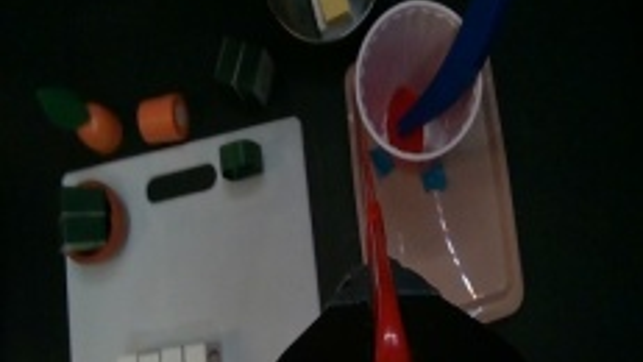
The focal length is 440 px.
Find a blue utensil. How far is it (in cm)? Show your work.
Location: (469, 51)
Endpoints: (452, 49), (483, 66)
Size in the image = sqrt((483 - 452)^2 + (66 - 49)^2) = 35 px
True size ≈ 2.6 cm
Distance = focal length * true size / size in the image = 440 * 2.6 / 35 = 32.7 cm
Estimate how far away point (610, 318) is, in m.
0.418
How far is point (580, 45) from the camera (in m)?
0.453
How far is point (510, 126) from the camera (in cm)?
45.2
